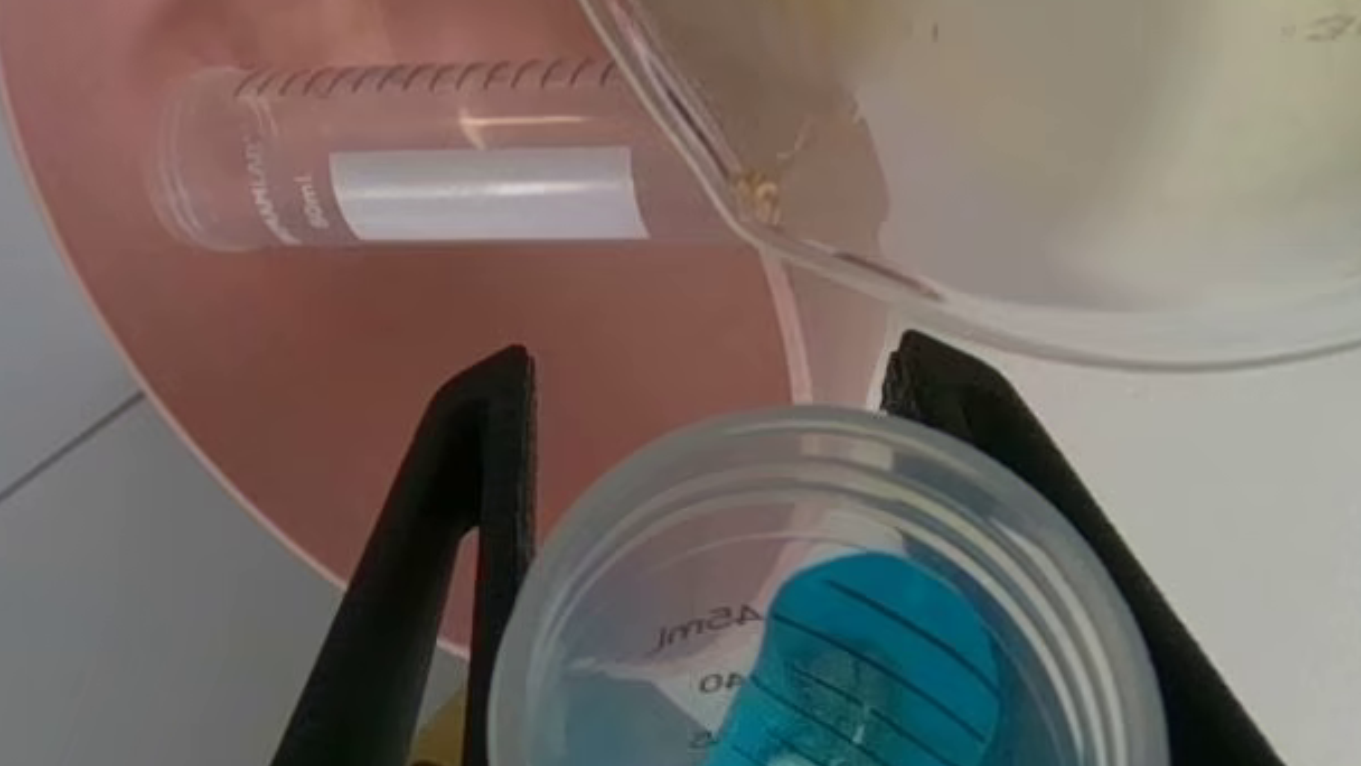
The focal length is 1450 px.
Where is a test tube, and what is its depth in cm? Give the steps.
Pixel: (421, 148)
Edges: (440, 66), (443, 243)
Span in the image = sqrt((443 - 440)^2 + (243 - 66)^2) = 177 px
Physical span ≈ 2.7 cm
Distance from the camera = focal length * physical span / span in the image = 1450 * 2.7 / 177 = 22.1 cm
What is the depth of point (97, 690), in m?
0.49
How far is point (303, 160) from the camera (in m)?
0.23
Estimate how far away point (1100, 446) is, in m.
0.26
